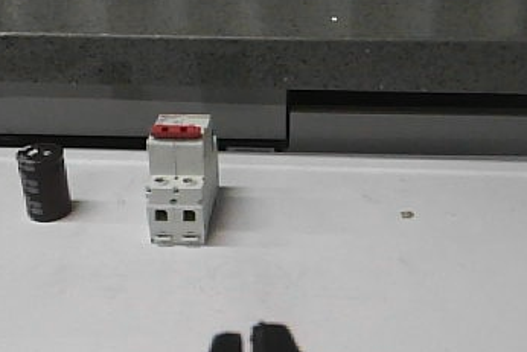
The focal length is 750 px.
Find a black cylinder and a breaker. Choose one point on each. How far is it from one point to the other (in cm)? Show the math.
Black cylinder: pixel (41, 160), depth ≈ 48.5 cm
Breaker: pixel (183, 160), depth ≈ 46.1 cm
Offset in the image plane ≈ 9.3 cm
Depth offset = 48.5 - 46.1 = 2.4 cm
Straight-line distance = sqrt(offset in the image plane^2 + depth offset^2) = sqrt(9.3^2 + 2.4^2) = 9.6 cm
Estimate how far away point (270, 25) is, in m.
0.555
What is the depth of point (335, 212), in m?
0.507
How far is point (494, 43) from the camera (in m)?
0.512
